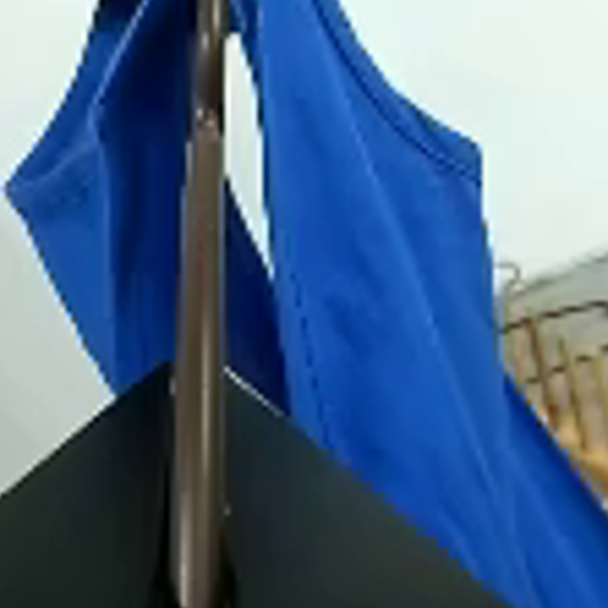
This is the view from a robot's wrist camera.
Report the depth value at pixel (468, 19). Measure in centimeters. Number only.
111.5
What is the distance between pixel (577, 90) and pixel (545, 183), measured point to point, in centimeters? Number only.
9.0
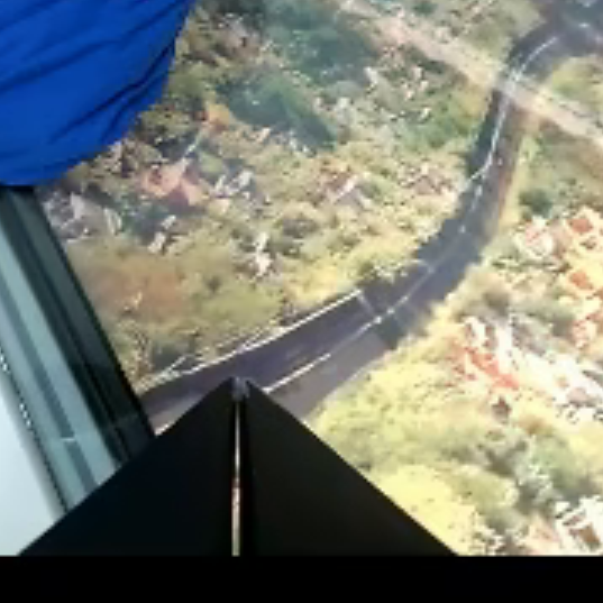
Report the depth value at pixel (496, 149). Measure in centimeters. Number only.
45.0
What is the distance between pixel (378, 365) and pixel (446, 35), measured point to point, in centimeters? Number only.
21.0
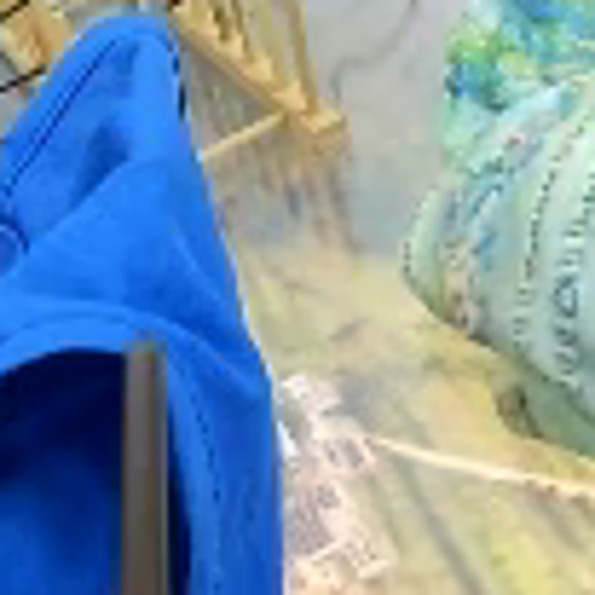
Report the depth value at pixel (372, 280). Measure in centimeters. Number only.
68.5
What is the distance between pixel (418, 89) and pixel (453, 569), measured point to point, in centimeters? Number only.
35.7
